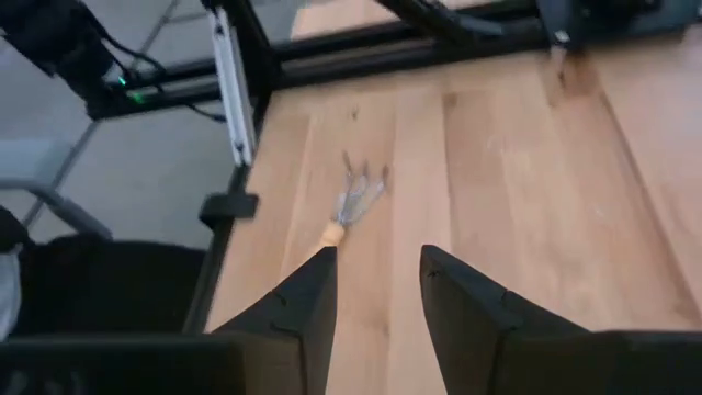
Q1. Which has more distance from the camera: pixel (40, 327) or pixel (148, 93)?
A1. pixel (148, 93)

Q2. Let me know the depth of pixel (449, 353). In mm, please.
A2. about 84 millimeters

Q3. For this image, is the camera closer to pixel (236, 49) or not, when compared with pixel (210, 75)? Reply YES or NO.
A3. YES

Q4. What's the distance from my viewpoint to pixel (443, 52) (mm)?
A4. about 365 millimeters

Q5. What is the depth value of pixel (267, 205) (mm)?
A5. about 340 millimeters

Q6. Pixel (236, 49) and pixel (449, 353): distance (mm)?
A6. about 365 millimeters

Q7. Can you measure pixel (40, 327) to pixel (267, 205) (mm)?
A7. about 278 millimeters

